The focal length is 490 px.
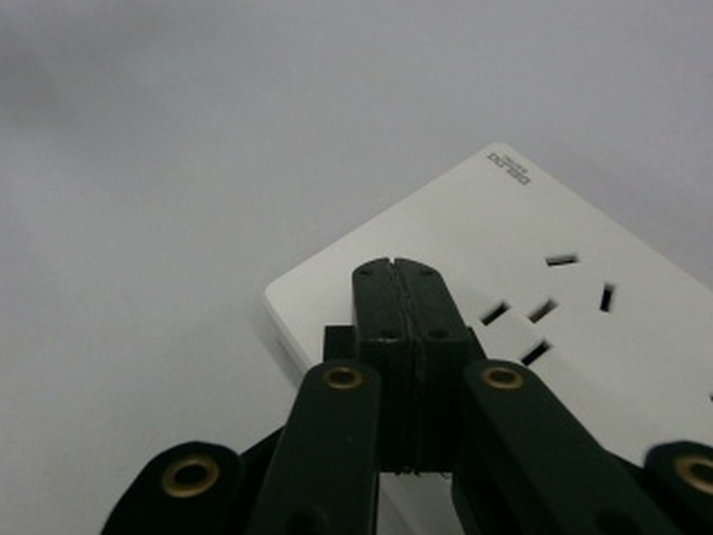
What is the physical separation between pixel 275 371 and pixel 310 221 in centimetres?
5.4

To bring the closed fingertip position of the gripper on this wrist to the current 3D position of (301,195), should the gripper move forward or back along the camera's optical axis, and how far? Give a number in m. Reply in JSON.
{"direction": "forward", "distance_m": 0.061}

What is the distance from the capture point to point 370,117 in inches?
7.59

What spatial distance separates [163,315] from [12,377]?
48 millimetres

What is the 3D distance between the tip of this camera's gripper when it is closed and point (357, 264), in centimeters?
1.7

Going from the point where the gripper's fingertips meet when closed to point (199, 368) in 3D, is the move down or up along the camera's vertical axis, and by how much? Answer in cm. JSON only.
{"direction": "down", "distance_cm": 2.3}

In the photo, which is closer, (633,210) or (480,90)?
(633,210)

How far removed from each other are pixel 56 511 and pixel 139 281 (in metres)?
0.069

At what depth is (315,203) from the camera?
0.170 m

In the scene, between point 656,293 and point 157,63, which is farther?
point 157,63

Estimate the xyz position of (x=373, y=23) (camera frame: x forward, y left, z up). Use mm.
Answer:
(230, -8, 116)

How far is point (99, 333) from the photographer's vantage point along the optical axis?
0.149 metres

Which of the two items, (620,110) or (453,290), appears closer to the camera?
(453,290)

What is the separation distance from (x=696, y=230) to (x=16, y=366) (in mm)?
212

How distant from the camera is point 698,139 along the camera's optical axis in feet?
0.556

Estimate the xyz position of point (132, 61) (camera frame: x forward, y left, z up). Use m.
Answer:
(0.233, 0.109, 0.100)

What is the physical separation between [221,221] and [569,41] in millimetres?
165

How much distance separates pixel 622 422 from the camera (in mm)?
98

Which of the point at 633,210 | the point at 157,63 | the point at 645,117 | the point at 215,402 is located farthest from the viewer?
the point at 157,63

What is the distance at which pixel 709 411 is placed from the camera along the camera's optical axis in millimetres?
98

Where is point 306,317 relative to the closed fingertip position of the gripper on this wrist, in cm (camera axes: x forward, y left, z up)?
(0.7, 1.9, -0.6)

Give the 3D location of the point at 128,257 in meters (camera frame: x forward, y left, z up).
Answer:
(0.165, 0.079, 0.003)

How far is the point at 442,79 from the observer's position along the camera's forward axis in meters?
0.202

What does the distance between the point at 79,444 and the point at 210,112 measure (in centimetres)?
13.7

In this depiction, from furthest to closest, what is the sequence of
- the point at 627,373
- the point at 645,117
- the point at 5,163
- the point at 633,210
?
the point at 5,163
the point at 645,117
the point at 633,210
the point at 627,373

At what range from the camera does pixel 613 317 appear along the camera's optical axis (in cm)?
11.0

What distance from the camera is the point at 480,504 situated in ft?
0.217
